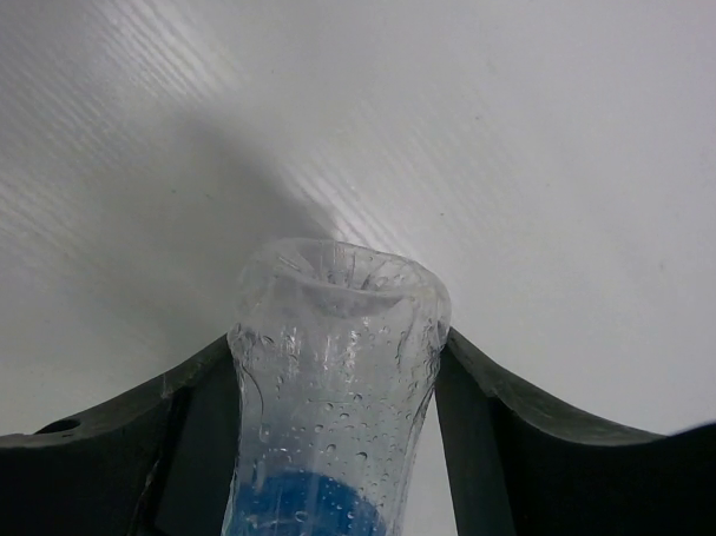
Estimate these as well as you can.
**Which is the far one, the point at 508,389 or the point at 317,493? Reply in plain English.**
It's the point at 317,493.

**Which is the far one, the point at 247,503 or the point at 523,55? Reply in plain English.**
It's the point at 523,55.

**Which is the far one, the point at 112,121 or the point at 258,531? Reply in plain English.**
It's the point at 112,121.

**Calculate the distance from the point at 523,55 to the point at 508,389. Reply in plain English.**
It's about 154 millimetres.

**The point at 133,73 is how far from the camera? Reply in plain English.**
The depth is 147 millimetres.

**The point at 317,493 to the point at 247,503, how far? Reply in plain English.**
Straight line: 19 millimetres.

